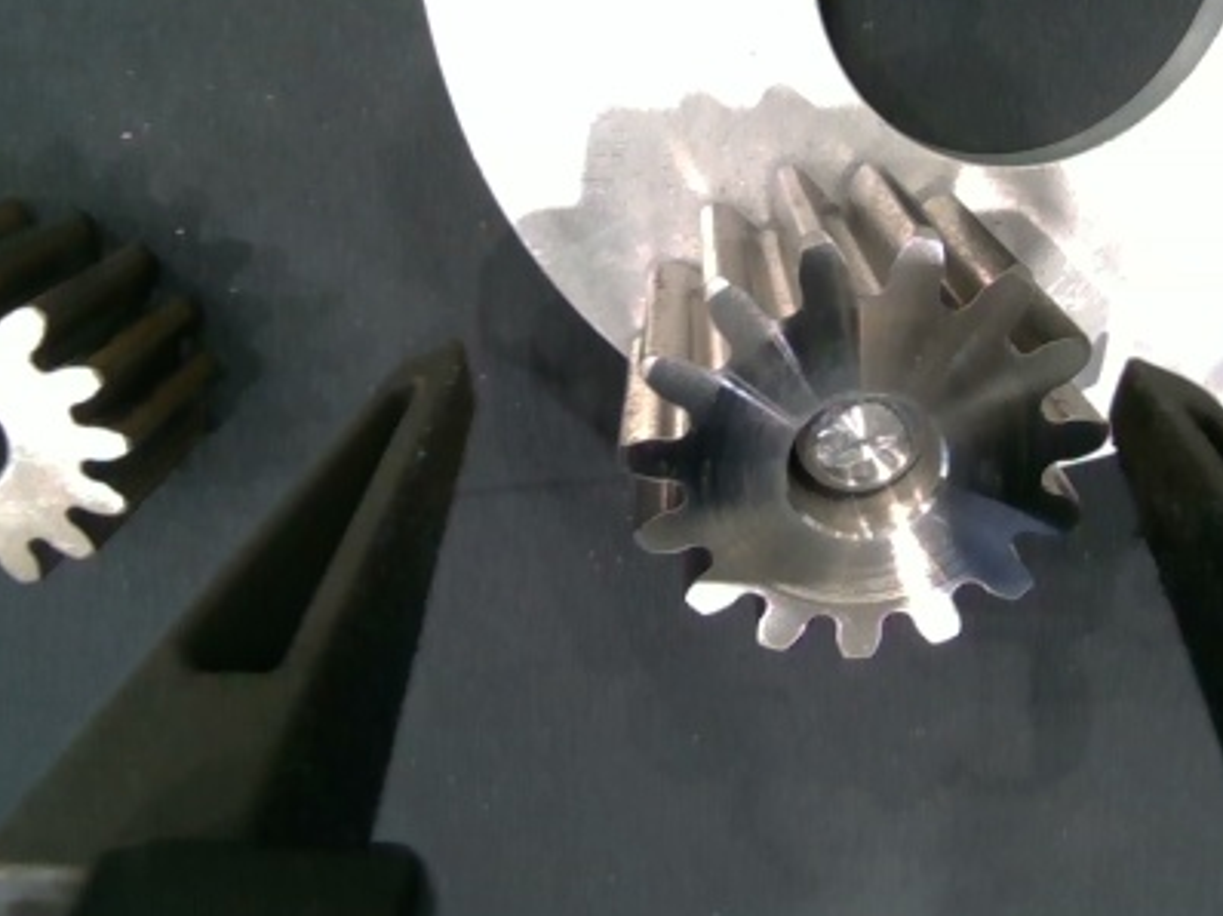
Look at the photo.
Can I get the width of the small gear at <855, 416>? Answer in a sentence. The small gear at <855, 416> has a width of 2.0 in.
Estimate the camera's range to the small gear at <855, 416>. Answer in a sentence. The small gear at <855, 416> has a depth from the camera of 4.1 in.
